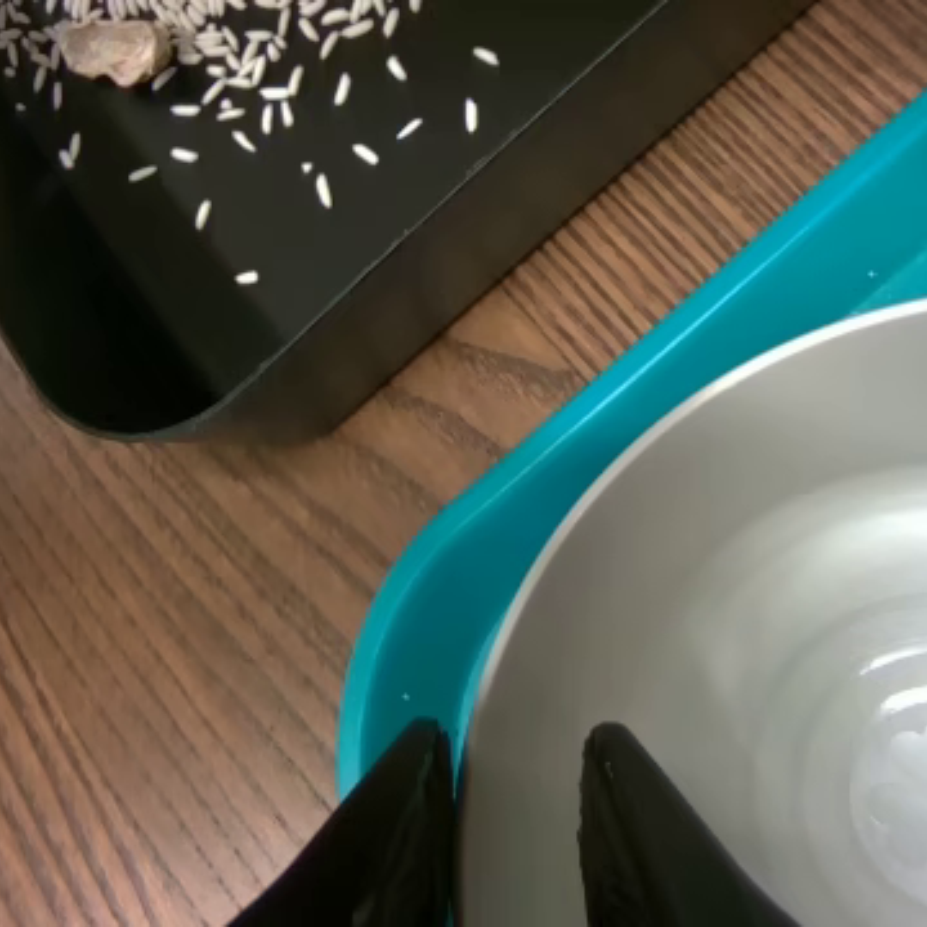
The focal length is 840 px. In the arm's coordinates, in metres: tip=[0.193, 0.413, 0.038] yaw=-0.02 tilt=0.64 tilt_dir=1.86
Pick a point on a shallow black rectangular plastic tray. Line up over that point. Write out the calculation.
Shallow black rectangular plastic tray: at (168, 351)
Going straight down, the gripper lands at: (576, 715)
Offset right in the picture ≈ -0.084 m
Offset up in the picture ≈ 0.069 m
Picture right, in the arm's axes = (cos(yaw), sin(yaw)) = (cos(-0.02), sin(-0.02)) = (1.000, -0.020)
Picture up, in the arm's axes = (-sin(yaw), cos(yaw)) = (0.020, 1.000)
Move = offset right × picture right + offset up × picture up = -0.084 × (1.000, -0.020) + 0.069 × (0.020, 1.000) = (-0.083, 0.071) m
New position = tip + move = (0.193, 0.413) + (-0.083, 0.071) = (0.110, 0.484) m
Length of the move = √((-0.083)² + 0.071²) = 0.109 m
Lined up before moving (within 0.02 m)? 0.109 ≥ 0.02, so no
